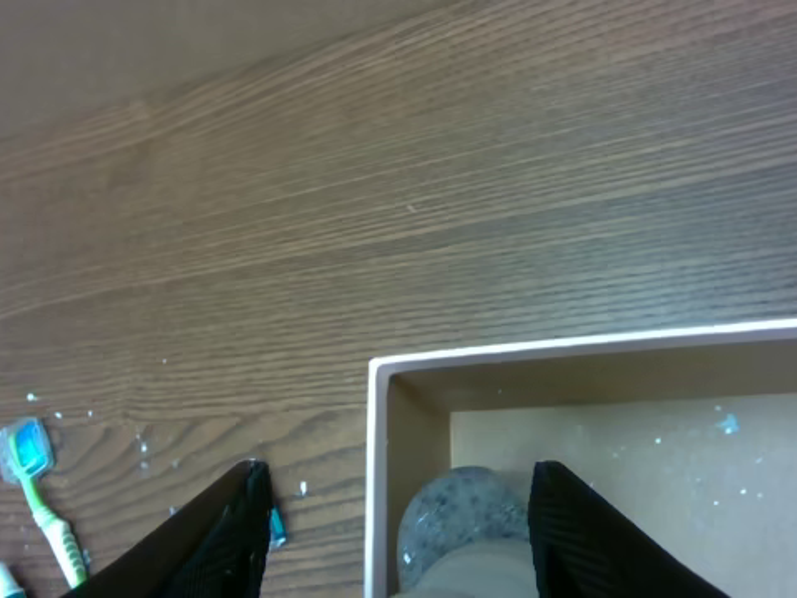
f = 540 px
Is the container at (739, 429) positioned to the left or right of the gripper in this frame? right
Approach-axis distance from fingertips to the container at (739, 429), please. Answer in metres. 0.104 metres
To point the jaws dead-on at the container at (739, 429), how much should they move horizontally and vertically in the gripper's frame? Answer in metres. right by 0.141 metres / down by 0.068 metres
